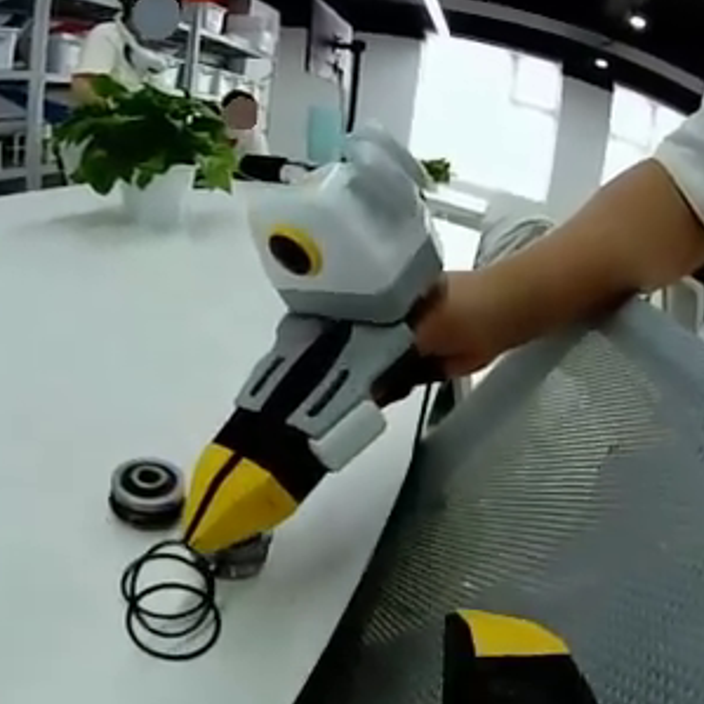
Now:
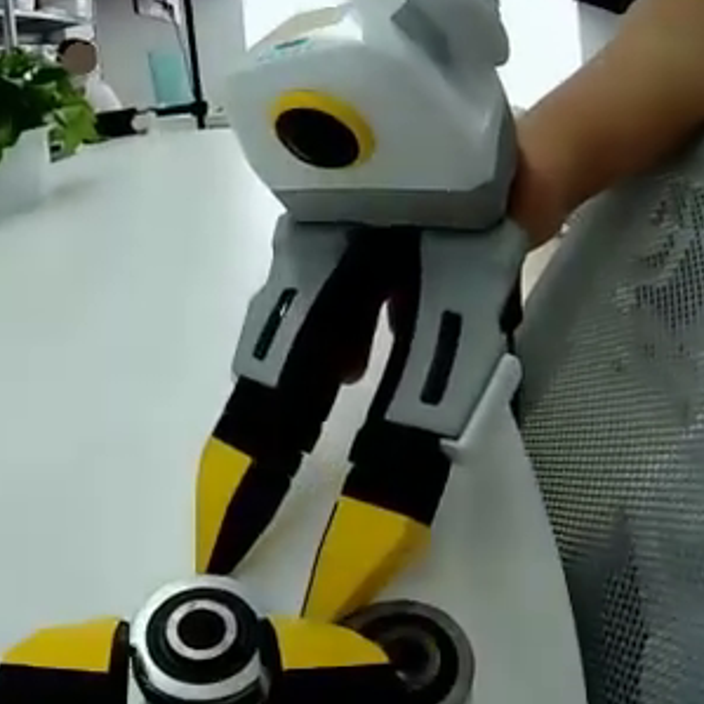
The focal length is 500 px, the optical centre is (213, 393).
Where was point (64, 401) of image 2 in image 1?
[136, 371]
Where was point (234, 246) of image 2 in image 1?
hidden
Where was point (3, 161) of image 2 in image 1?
[152, 184]
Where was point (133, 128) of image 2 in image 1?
[279, 176]
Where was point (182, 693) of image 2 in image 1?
[129, 501]
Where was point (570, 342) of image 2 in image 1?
[481, 432]
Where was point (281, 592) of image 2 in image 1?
hidden
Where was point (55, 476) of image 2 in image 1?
[114, 407]
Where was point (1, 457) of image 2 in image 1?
[87, 389]
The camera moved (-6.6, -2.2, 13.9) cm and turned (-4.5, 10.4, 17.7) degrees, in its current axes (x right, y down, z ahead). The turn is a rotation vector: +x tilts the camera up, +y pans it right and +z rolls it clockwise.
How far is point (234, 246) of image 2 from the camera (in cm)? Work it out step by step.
Match in image 1: hidden, so can't triangulate
Estimated depth: about 45.4 cm
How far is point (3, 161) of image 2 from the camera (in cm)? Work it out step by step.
Match in image 1: (152, 184)
Lens distortion: too large to triangulate
Estimated depth: about 67.7 cm
